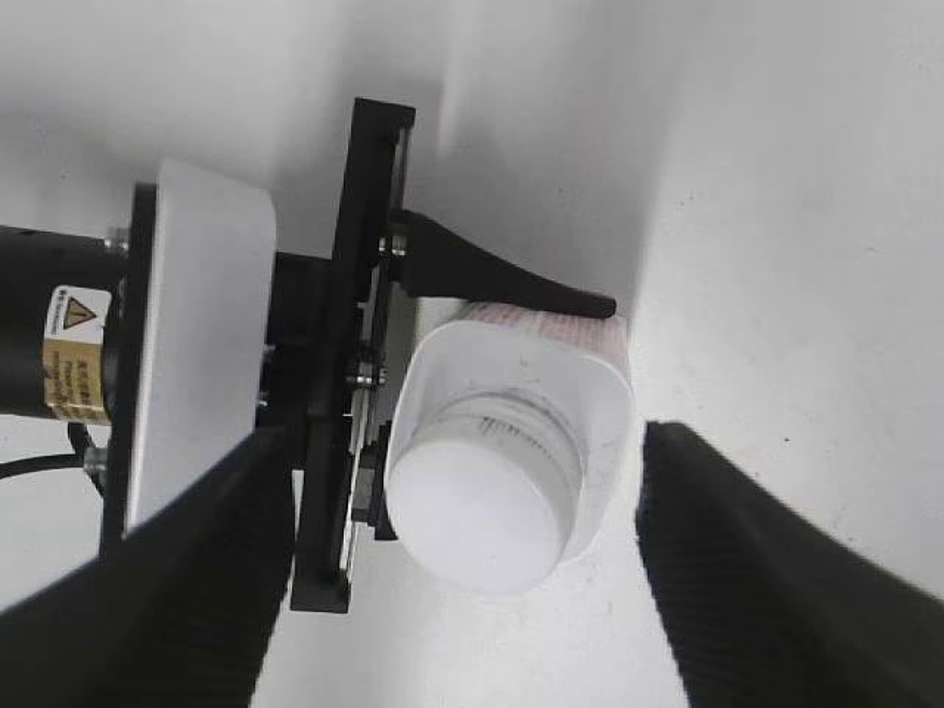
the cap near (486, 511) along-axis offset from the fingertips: 0.6 inches
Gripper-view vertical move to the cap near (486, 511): down
